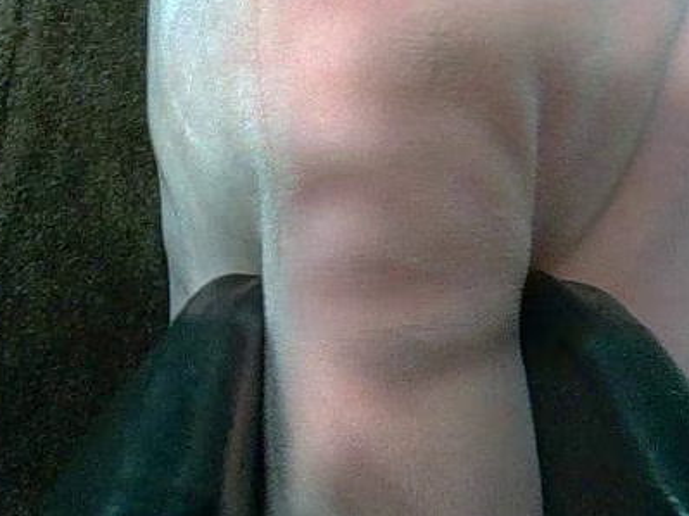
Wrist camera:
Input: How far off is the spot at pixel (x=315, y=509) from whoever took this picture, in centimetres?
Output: 7.7 cm
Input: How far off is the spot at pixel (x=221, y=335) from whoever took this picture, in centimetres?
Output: 7.7 cm
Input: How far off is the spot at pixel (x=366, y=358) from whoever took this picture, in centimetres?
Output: 7.9 cm
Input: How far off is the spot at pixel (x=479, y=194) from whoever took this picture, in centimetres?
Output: 8.0 cm
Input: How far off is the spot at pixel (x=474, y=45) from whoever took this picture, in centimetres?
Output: 7.7 cm
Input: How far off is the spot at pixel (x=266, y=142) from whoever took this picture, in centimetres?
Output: 8.0 cm
